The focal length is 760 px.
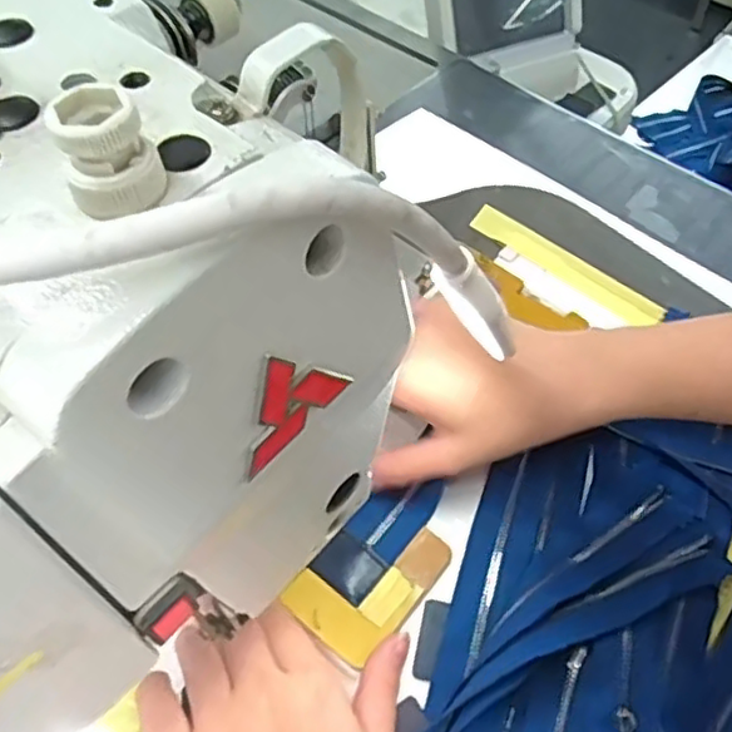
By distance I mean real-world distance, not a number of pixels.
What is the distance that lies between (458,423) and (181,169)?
0.727 ft

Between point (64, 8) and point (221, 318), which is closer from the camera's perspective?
point (221, 318)

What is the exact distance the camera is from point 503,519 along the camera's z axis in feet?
1.30

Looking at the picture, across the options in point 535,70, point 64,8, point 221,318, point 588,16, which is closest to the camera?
point 221,318

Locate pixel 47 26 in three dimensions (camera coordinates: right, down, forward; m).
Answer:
(-0.087, -0.093, 0.209)

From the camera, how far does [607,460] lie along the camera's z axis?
1.331ft

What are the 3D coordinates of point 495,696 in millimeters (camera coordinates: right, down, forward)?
(55, 138, 330)

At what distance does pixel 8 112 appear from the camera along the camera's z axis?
18.6 cm

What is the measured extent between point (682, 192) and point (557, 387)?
25.3 cm

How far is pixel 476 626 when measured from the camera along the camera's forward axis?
367 mm

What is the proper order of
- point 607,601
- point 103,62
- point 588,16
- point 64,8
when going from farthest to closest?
1. point 588,16
2. point 607,601
3. point 64,8
4. point 103,62

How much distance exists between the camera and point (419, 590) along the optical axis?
37.5cm

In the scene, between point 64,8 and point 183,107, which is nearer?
point 183,107

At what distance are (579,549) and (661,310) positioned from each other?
166mm

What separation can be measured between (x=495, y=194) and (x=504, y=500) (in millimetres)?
227

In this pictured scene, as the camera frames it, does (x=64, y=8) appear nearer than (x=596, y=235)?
Yes

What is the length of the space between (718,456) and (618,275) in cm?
13.7

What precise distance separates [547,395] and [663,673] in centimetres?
13.4

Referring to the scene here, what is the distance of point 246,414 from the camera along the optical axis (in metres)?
0.19

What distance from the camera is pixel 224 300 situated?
166 millimetres

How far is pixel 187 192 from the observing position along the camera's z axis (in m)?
0.17

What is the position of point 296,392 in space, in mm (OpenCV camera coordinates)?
(-18, 7, 201)

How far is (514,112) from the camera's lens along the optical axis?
0.58 meters
